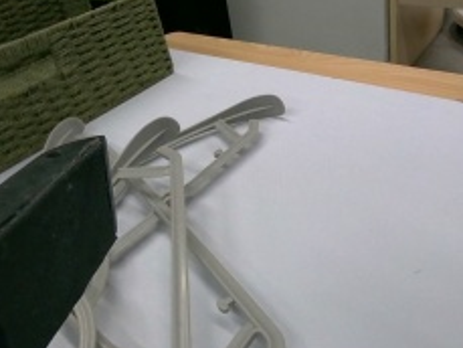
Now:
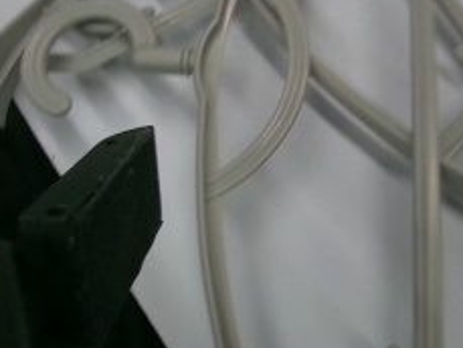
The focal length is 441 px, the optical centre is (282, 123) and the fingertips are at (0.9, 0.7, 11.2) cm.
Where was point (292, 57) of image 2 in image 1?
[82, 338]
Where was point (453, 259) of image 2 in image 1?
out of view
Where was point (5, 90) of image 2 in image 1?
out of view
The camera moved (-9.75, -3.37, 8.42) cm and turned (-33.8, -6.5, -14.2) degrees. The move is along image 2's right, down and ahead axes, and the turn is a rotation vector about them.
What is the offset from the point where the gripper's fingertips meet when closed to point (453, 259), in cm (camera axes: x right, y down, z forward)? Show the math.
Match in image 1: out of view, so can't triangulate
Depth ~ 18.5 cm
Right of the camera ~ 7.3 cm
Down from the camera ~ 5.8 cm
Offset = (right, down, depth) - fingertips = (7.3, 5.8, 18.5) - (0.9, 0.7, 11.2) = (6.4, 5.1, 7.3) cm
If I closed now, would that point be between the fingertips? no
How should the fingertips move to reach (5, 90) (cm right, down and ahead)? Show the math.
Match in image 1: out of view, so can't triangulate
Depth ~ 22.4 cm
Right of the camera = (x - centre x) * depth / focal length = (5 - 282) * 22.4 / 441 = -14.1 cm
Down from the camera = (y - centre y) * depth / focal length = (90 - 123) * 22.4 / 441 = -1.7 cm
Offset = (right, down, depth) - fingertips = (-14.1, -1.7, 22.4) - (0.9, 0.7, 11.2) = (-15.0, -2.4, 11.2) cm
If I closed now, would that point be between the fingertips? no
